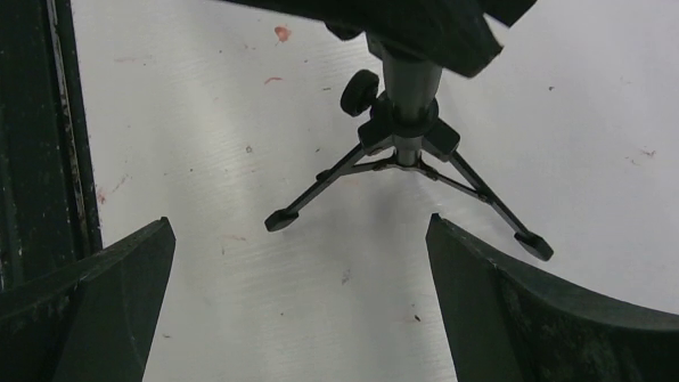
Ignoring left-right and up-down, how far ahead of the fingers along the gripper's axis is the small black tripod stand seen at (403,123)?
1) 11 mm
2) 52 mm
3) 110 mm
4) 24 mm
2
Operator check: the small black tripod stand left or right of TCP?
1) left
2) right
2
